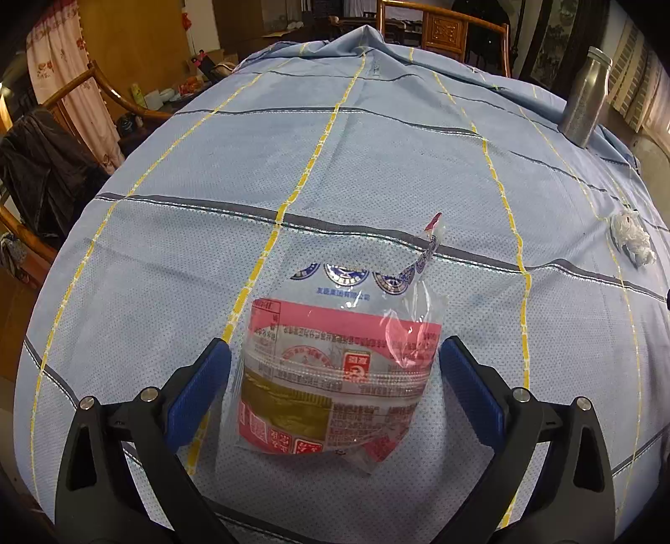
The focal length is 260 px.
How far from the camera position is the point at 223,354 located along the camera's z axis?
9.8 cm

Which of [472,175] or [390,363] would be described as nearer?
[390,363]

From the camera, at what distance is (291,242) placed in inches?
5.64

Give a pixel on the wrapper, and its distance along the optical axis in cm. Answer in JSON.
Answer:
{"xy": [336, 377], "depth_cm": 7.1}

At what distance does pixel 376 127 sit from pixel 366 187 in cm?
9.5

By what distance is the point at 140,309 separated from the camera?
0.389 feet

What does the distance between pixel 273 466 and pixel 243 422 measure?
3.0 centimetres

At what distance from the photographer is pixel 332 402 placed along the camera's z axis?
70 mm

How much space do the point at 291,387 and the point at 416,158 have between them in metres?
0.189

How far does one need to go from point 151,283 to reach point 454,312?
173mm

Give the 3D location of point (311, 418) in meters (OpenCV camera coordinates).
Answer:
(-0.008, 0.047, 0.070)

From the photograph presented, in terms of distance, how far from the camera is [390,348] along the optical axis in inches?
2.94

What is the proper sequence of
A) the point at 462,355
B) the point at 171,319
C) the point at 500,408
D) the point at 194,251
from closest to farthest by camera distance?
1. the point at 500,408
2. the point at 462,355
3. the point at 171,319
4. the point at 194,251

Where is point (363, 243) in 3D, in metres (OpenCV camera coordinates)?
(0.015, -0.014, 0.143)

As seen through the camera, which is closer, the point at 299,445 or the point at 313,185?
the point at 299,445

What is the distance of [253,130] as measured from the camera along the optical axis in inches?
8.49

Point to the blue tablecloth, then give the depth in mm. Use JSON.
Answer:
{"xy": [377, 166], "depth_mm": 182}

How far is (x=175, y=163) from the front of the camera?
189 mm

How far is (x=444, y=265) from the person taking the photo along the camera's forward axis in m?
0.135
